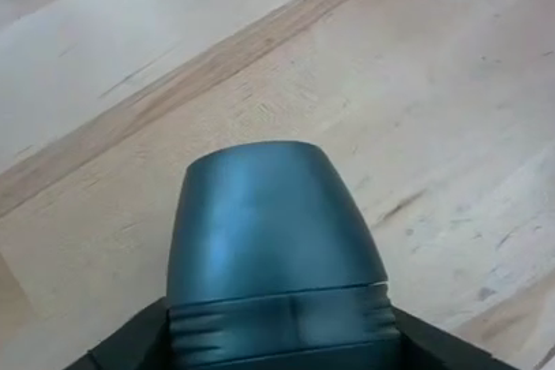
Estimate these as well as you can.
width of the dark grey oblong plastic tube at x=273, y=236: 37mm
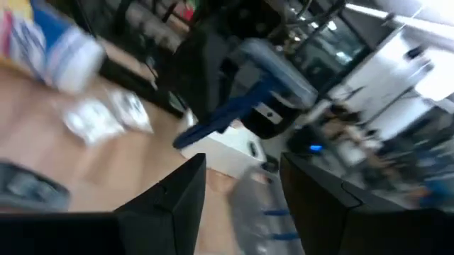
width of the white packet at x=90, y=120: 66mm
